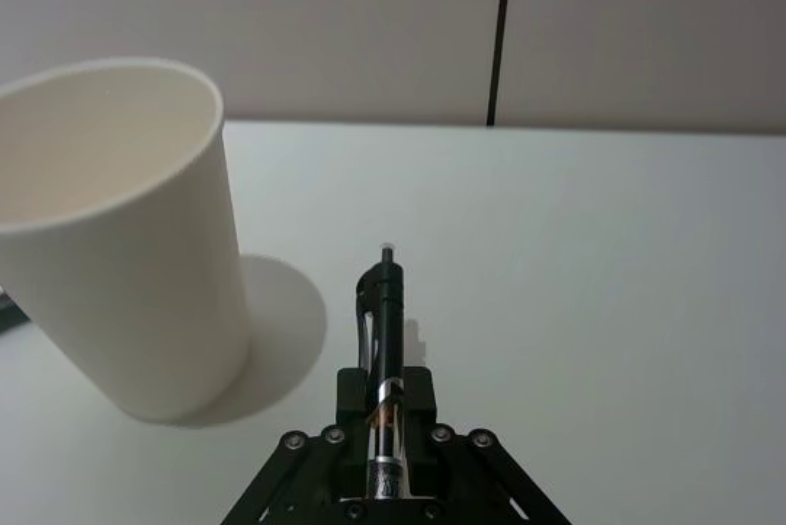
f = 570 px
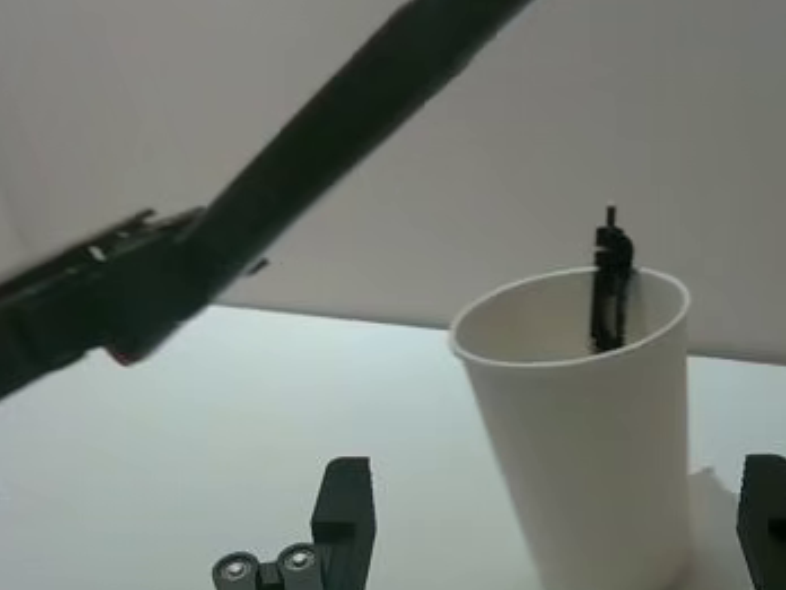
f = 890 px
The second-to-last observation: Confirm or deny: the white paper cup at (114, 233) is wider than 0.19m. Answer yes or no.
No
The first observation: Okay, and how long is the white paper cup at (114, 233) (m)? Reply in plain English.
I'd put the white paper cup at (114, 233) at 0.121m.
